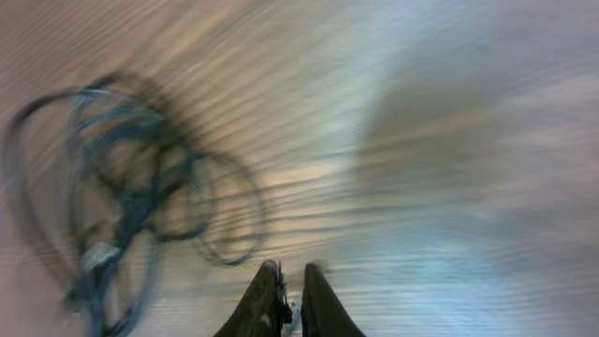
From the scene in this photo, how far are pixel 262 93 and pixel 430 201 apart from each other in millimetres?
114

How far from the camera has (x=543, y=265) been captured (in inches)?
5.96

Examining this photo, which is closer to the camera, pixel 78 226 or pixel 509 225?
pixel 509 225

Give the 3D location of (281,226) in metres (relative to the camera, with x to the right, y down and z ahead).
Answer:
(-0.010, 0.039, 0.201)

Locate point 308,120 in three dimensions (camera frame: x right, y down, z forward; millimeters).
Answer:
(7, -27, 178)

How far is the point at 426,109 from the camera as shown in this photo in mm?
154

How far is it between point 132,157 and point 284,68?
14.4 cm

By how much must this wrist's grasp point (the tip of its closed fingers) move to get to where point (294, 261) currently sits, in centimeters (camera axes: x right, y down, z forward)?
(-0.1, 2.9, 10.9)

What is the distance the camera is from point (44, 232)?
30.1 cm

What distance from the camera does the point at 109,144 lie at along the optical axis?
24.1cm

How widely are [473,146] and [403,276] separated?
0.084m

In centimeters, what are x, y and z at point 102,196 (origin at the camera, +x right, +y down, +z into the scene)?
(-16.6, 2.5, 25.8)

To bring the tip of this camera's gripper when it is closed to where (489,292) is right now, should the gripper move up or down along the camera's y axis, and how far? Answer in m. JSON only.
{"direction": "down", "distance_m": 0.034}

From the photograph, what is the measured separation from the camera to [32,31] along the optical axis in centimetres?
24.2

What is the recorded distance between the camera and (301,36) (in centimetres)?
16.8

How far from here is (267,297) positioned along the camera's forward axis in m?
0.070

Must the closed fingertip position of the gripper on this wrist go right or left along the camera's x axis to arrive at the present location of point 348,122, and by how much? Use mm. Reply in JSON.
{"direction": "right", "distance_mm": 29}

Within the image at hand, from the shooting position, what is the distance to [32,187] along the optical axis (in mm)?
292

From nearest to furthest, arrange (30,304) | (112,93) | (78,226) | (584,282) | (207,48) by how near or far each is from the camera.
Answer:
(584,282)
(207,48)
(112,93)
(78,226)
(30,304)

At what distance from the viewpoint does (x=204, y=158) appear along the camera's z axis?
0.689 ft

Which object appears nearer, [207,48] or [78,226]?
[207,48]

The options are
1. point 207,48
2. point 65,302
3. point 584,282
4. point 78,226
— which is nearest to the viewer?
point 584,282

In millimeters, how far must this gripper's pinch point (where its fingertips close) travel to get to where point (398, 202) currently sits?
96

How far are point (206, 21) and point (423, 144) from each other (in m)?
0.147

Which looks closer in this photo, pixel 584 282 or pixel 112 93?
pixel 584 282

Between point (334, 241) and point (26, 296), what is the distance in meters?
0.378

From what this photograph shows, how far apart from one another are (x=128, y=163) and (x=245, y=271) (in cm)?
12.5
